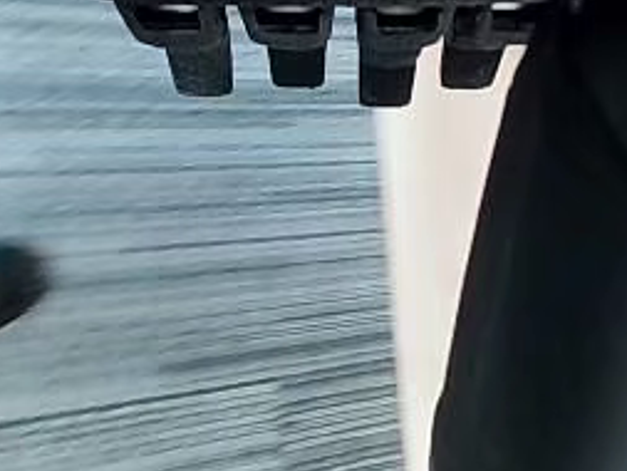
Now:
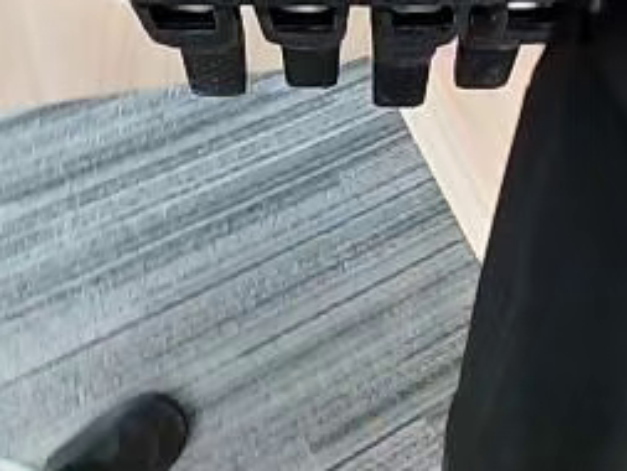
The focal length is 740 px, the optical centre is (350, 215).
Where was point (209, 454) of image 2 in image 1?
[47, 335]
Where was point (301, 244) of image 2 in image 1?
[231, 168]
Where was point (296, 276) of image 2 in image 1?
[211, 197]
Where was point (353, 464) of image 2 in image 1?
[189, 401]
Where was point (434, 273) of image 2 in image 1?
[341, 252]
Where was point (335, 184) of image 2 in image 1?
[288, 125]
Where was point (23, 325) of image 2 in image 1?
out of view
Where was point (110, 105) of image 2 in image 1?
out of view
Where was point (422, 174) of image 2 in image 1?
[370, 153]
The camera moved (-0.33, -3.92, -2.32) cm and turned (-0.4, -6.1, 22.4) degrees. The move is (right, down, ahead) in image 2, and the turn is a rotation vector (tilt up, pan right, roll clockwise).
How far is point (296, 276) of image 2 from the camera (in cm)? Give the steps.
Same point in image 1: (211, 197)
Lens distortion: small
Without the rotation = (211, 197) rotated by (0.4, 6.1, -22.4) degrees = (292, 231)
Parallax in y = 231 - 276 = -45 px
Pixels from centre = 231 - 215 = 16 px
Depth = (focal length * move down - pixels from centre * move ahead) / parallax = (740 * (-3.92) - 16 * (-2.32)) / (-45) = (-2900.8 - (-37.12)) / (-45) = -2863.68 / (-45) = 63.6 cm
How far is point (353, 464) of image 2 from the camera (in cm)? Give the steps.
Same point in image 1: (189, 401)
Lens distortion: small
Without the rotation = (189, 401) rotated by (0.4, 6.1, -22.4) degrees = (349, 425)
Parallax in y = 425 - 464 = -39 px
Pixels from centre = 425 - 215 = 210 px
Depth = (focal length * move down - pixels from centre * move ahead) / parallax = (740 * (-3.92) - 210 * (-2.32)) / (-39) = (-2900.8 - (-487.2)) / (-39) = -2413.6 / (-39) = 61.9 cm
